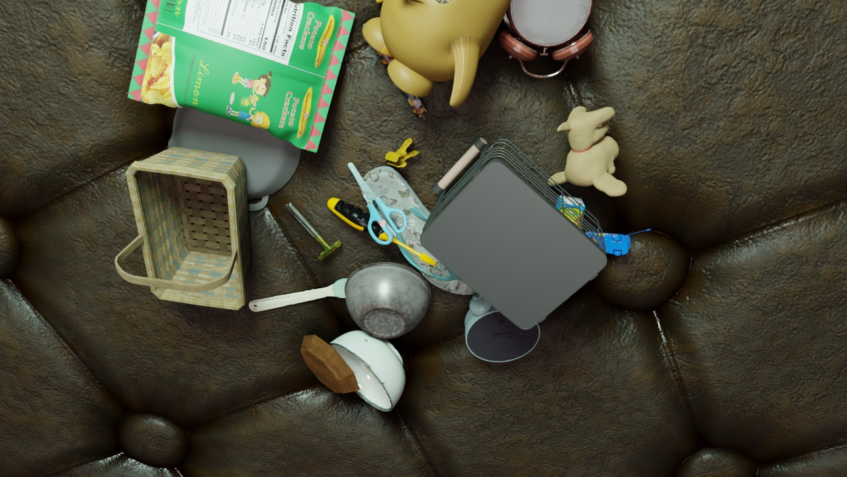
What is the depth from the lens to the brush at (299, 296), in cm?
104.2
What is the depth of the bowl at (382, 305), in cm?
98.8
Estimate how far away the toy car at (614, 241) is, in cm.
95.2
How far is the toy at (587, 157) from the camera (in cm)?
85.2
